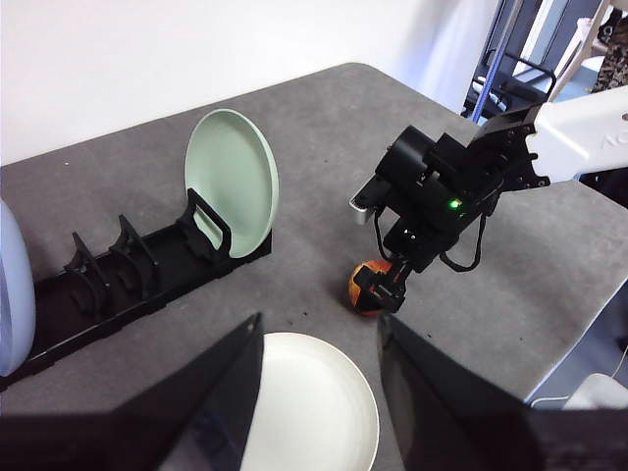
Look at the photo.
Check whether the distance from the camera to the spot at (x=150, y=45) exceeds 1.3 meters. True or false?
False
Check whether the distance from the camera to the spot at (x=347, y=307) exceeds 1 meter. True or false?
False
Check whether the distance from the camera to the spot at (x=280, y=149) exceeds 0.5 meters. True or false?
True
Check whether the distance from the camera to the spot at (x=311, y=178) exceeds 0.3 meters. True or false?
True
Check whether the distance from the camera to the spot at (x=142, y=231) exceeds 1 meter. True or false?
False
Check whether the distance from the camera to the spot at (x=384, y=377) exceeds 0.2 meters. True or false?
False
